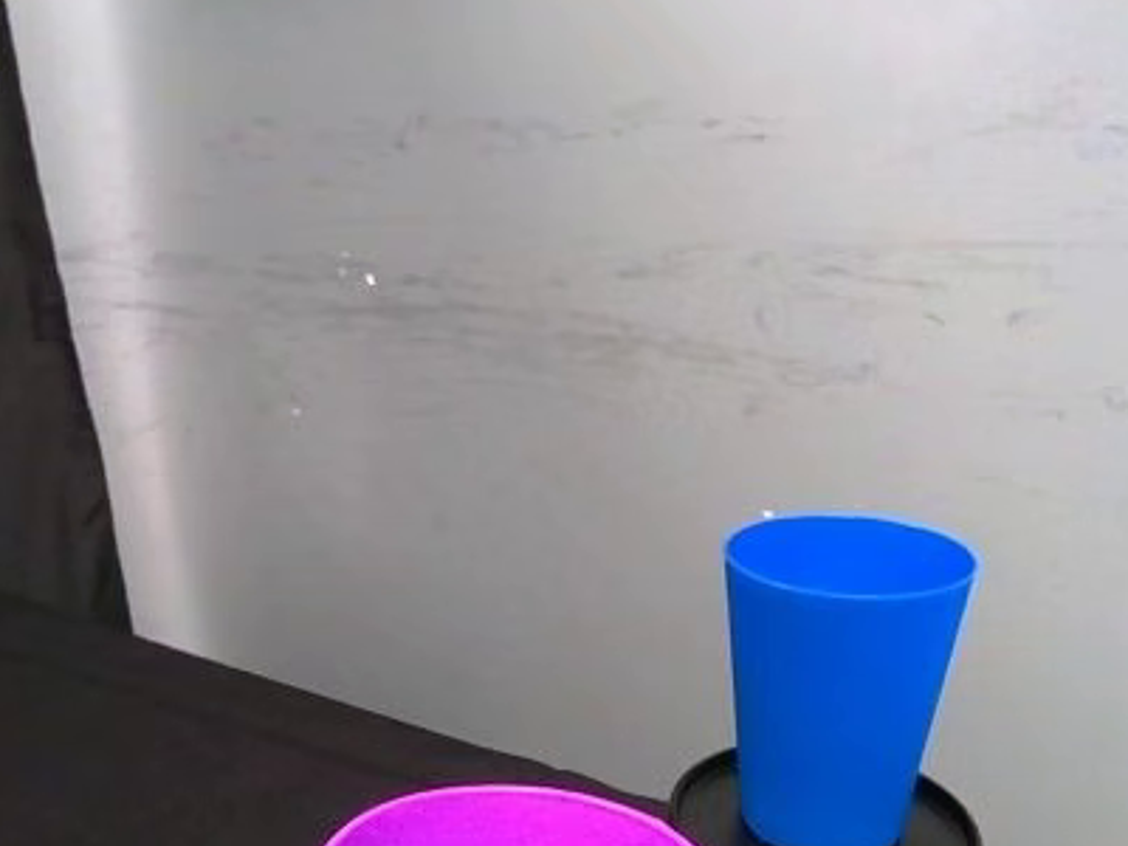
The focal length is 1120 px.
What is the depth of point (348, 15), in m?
0.790
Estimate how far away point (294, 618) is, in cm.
103.4
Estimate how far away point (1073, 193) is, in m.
0.575
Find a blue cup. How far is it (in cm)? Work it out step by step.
Position in the image: (841, 602)
Edge pixels: (737, 689), (940, 689)
Span in pixels = 940 - 737 = 203 px
Actual span ≈ 5.0 cm
Depth = focal length · actual span / span in pixels = 1120 · 5.0 / 203 = 27.6 cm
